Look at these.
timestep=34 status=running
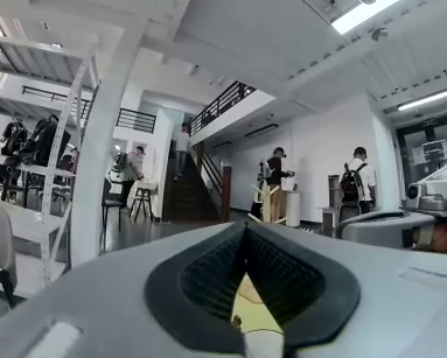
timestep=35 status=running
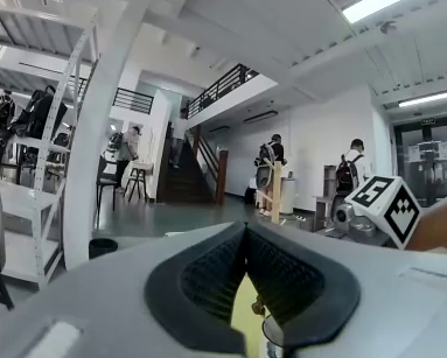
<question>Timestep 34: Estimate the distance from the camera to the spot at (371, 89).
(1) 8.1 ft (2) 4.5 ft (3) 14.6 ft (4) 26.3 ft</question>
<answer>(1) 8.1 ft</answer>
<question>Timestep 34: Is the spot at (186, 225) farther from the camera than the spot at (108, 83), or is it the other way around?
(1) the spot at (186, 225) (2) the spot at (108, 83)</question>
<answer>(1) the spot at (186, 225)</answer>
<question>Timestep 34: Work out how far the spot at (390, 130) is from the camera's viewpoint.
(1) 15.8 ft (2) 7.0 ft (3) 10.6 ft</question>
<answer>(3) 10.6 ft</answer>
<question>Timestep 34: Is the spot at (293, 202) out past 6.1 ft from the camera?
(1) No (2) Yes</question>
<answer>(2) Yes</answer>
